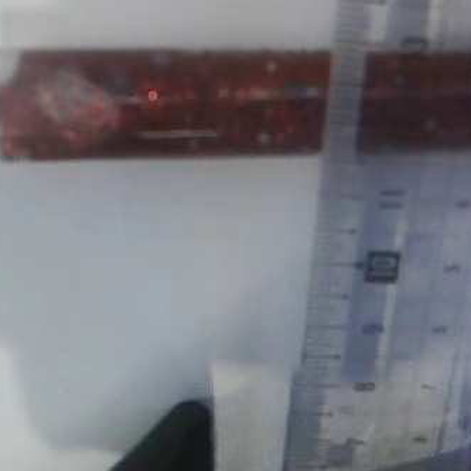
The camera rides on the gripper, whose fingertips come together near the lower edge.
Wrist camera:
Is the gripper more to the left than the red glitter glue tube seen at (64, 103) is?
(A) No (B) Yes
A
